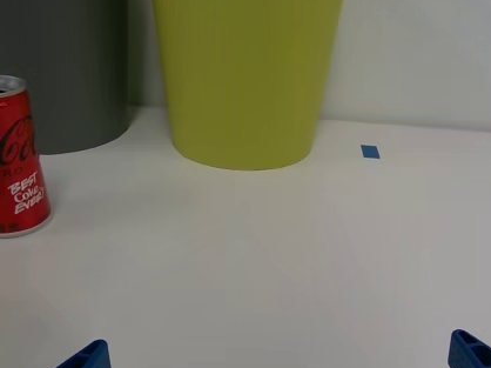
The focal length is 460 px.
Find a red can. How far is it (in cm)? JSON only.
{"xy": [20, 156], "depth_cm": 31.0}
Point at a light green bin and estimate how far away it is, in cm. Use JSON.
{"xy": [243, 32], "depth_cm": 38.3}
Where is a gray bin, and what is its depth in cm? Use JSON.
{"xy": [60, 15], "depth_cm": 39.5}
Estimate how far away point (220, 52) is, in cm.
39.4
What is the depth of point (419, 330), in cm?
28.4
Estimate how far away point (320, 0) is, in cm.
39.3
